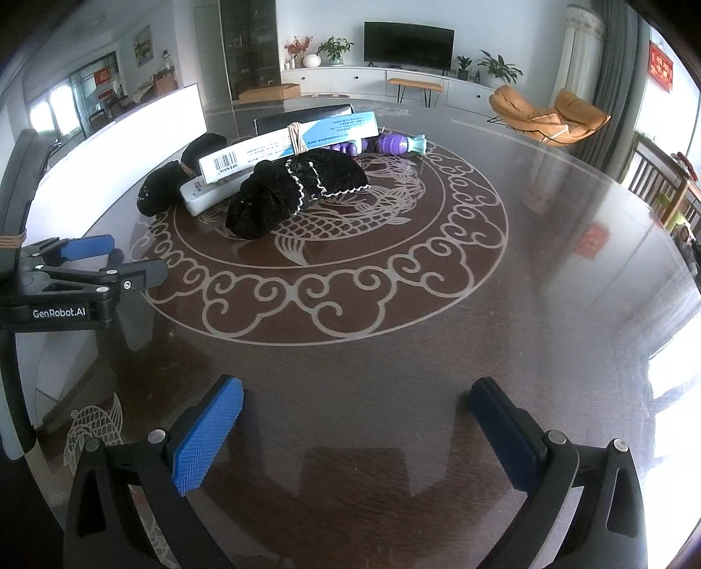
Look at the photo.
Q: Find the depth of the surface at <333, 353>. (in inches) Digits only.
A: 4.6
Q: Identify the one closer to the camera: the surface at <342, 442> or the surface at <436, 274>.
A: surface at <342, 442>
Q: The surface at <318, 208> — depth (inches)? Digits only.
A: 7.1
